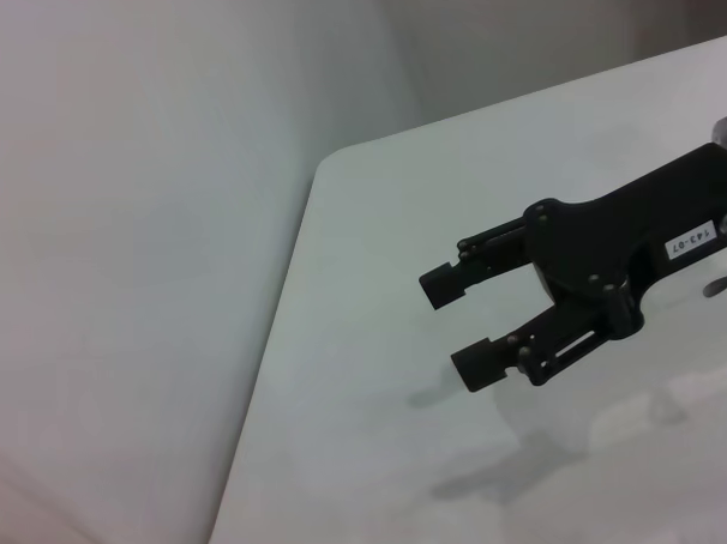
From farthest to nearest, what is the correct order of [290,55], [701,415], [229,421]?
[290,55] → [229,421] → [701,415]

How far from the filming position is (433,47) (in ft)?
3.340

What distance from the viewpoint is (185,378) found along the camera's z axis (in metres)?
0.437

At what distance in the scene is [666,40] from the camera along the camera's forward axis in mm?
1032

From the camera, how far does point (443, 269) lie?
316 millimetres

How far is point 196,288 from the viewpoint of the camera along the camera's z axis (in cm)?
46.7

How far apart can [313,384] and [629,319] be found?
0.222 metres

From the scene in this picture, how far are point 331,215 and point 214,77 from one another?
0.439ft

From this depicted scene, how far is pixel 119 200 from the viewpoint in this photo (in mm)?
413

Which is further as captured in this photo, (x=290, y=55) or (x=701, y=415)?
(x=290, y=55)

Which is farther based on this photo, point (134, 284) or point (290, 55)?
point (290, 55)

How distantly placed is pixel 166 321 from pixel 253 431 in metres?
0.083

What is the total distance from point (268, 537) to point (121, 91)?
0.876 ft

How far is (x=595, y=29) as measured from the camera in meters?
1.013

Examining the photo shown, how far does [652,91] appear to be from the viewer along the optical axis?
518 millimetres

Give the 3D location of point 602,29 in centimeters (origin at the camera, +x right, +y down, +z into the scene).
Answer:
(32.6, -33.2, 101.4)

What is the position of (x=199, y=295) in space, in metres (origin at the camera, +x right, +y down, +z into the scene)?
(-0.105, 0.015, 0.468)

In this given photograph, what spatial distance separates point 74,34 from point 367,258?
0.226 metres

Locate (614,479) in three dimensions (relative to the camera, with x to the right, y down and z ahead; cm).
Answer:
(11.0, 9.1, 32.2)

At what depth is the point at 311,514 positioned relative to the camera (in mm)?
370

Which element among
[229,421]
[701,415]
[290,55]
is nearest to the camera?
[701,415]

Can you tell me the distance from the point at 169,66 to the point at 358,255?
179mm

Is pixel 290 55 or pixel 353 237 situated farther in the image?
pixel 290 55
